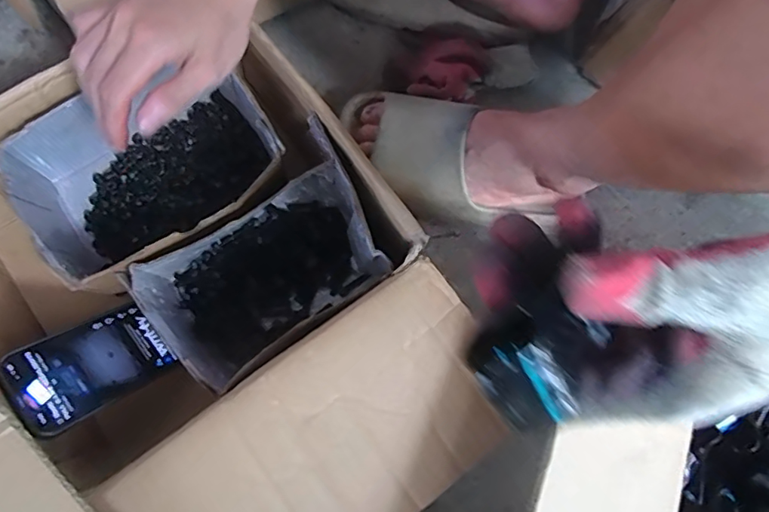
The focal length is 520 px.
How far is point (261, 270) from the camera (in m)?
0.41
